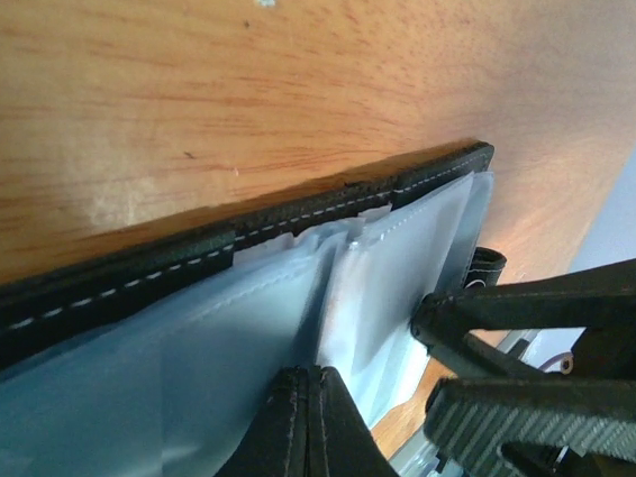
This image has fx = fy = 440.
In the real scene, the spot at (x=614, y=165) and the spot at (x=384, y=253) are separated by 46.6cm, point to point.
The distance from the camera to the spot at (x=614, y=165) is 45.3cm.
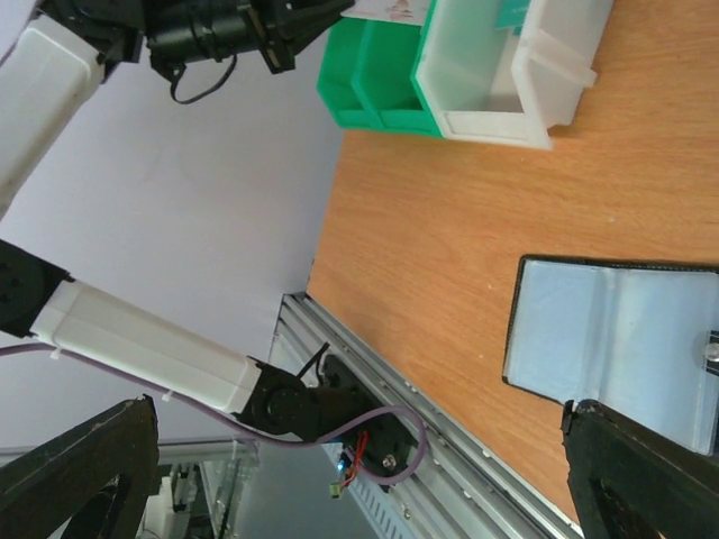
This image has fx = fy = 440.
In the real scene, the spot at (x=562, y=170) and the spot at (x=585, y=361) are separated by 14.3cm, point to point.
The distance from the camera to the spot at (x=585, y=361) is 29.2cm.
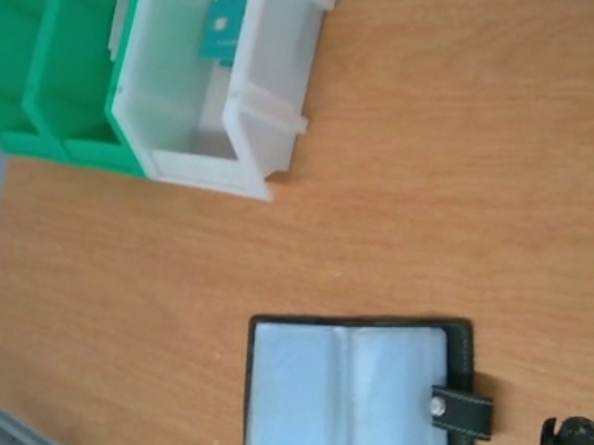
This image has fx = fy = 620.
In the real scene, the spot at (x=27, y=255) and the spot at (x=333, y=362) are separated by 38.4cm, point to point.
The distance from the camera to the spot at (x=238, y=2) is 45.8cm.
